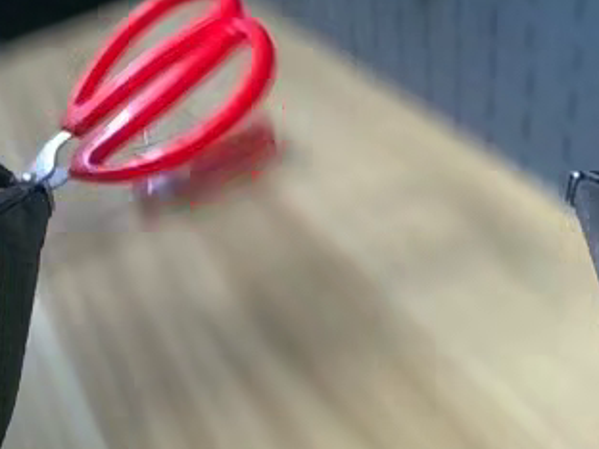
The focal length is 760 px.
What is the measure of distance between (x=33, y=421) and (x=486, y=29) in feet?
0.878

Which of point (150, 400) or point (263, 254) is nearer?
point (150, 400)

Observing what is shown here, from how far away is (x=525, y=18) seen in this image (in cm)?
32.9

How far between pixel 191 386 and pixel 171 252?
0.086 meters

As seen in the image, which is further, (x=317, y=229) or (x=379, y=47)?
(x=379, y=47)

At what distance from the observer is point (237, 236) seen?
389 mm

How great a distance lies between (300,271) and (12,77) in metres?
0.333

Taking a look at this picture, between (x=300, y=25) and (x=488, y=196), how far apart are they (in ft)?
0.700

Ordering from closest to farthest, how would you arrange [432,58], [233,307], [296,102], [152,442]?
[152,442], [233,307], [432,58], [296,102]

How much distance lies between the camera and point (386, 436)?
0.294m

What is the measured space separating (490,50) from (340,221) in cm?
11.0

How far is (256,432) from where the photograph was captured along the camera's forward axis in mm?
304

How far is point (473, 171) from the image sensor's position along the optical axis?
1.300 feet

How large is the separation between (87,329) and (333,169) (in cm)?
15.4

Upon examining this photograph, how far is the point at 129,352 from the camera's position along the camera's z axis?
0.343 metres

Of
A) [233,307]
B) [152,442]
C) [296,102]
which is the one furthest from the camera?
[296,102]

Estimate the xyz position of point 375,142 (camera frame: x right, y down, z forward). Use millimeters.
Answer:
(42, -46, 427)

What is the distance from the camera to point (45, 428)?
1.046 feet

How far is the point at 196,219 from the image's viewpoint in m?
0.405

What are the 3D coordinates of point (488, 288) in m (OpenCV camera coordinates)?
(0.081, 0.027, 0.338)

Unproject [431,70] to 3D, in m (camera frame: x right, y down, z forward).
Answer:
(0.072, -0.085, 0.414)

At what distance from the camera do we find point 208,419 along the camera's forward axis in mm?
311

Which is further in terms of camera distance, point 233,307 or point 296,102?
point 296,102
